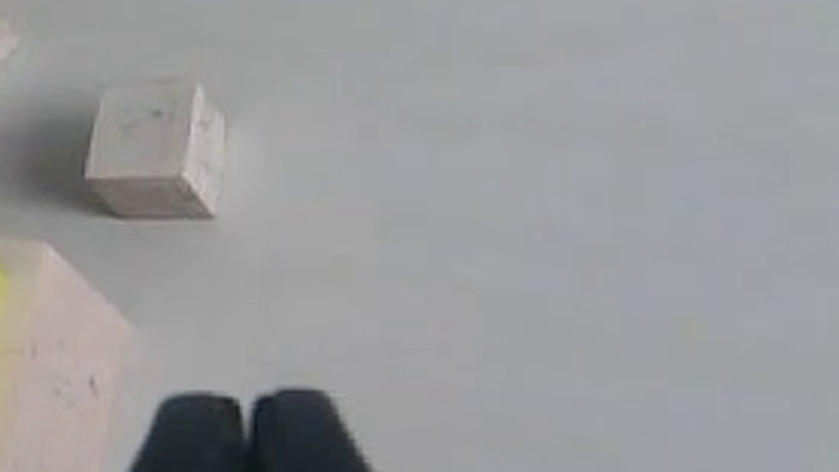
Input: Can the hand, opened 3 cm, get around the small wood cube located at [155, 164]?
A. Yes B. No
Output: B
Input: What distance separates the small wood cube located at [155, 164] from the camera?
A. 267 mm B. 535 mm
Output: B
